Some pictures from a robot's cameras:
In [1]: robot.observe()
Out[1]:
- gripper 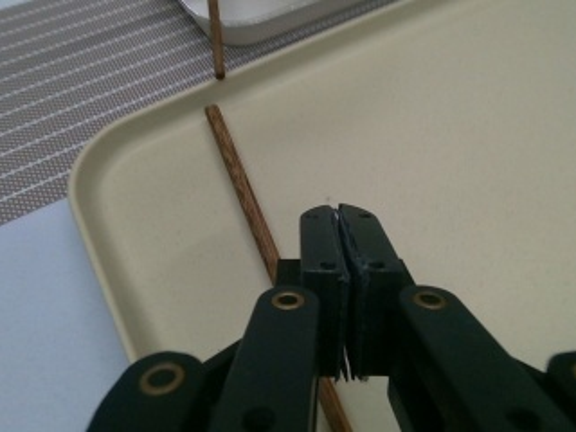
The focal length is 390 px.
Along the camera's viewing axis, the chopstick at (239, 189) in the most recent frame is 0.16 m out.
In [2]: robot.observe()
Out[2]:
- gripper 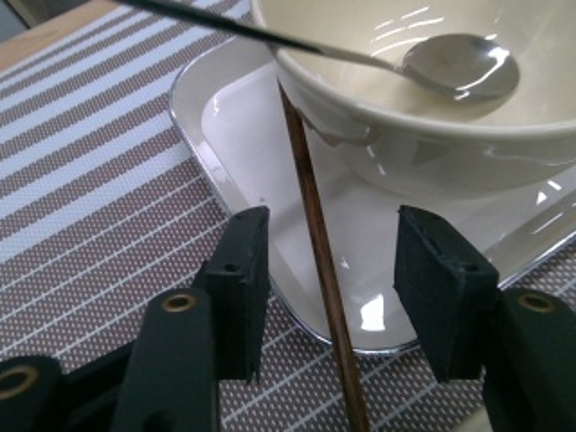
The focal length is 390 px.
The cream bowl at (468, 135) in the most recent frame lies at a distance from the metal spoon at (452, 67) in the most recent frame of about 0.09 m.
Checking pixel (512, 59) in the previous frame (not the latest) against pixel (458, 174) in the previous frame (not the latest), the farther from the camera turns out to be pixel (512, 59) in the previous frame (not the latest).
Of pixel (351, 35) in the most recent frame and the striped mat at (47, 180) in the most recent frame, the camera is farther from the striped mat at (47, 180) in the most recent frame.
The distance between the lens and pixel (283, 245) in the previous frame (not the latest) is 0.15 m.
